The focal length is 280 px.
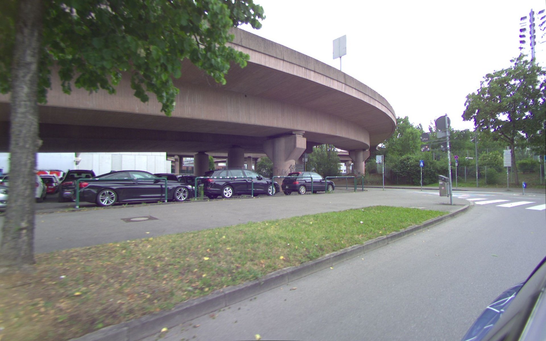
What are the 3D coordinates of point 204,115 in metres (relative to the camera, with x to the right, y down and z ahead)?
(-3.91, -3.01, 17.07)

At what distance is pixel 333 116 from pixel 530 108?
19.7 meters

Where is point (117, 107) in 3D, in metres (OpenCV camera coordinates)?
(-7.51, -2.84, 13.98)

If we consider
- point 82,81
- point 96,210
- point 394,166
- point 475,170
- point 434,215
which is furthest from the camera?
point 394,166

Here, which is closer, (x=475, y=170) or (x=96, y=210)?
(x=96, y=210)

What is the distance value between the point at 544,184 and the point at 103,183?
3941 cm

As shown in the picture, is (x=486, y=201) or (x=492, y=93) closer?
(x=486, y=201)

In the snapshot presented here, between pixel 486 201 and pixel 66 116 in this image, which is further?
pixel 66 116

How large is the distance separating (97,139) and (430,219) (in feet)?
81.7

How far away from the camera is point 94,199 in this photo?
33.6ft

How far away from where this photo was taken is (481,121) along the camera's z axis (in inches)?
1182

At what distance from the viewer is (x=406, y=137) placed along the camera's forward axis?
7441 centimetres

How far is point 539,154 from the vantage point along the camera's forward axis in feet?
118

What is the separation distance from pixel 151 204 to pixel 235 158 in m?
22.7

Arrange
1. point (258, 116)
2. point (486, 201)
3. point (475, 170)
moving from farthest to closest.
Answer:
point (475, 170) > point (258, 116) > point (486, 201)

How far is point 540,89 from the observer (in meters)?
28.1

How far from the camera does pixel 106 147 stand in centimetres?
2892

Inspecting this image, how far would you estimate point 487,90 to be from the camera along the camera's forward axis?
95.2 feet

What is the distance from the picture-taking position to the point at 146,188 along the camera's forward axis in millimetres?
11281

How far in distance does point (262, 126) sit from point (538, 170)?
34552 millimetres

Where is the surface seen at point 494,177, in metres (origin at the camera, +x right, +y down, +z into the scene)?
(27.03, 1.23, 33.90)

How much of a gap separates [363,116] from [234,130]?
1730 centimetres

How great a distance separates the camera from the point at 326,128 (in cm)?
2718
